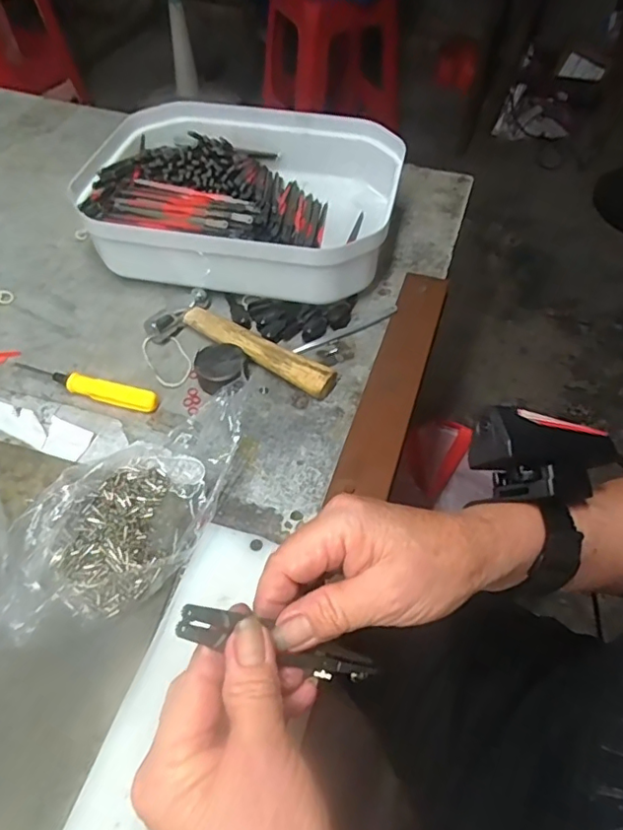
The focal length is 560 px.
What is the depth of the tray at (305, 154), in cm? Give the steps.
Edges: (68, 183), (390, 226)
Physical size parallel to the image plane ≈ 30.1 cm
Size in the image = √((390 - 68)² + (226 - 183)²) = 325 px
Depth = focal length · physical size / size in the image = 560 · 30.1 / 325 = 51.9 cm
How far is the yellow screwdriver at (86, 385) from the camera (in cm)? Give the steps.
Edges: (16, 366), (159, 400)
Physical size parallel to the image plane ≈ 11.1 cm
Size in the image = √((159 - 16)² + (400 - 366)²) = 147 px
Depth = focal length · physical size / size in the image = 560 · 11.1 / 147 = 42.3 cm
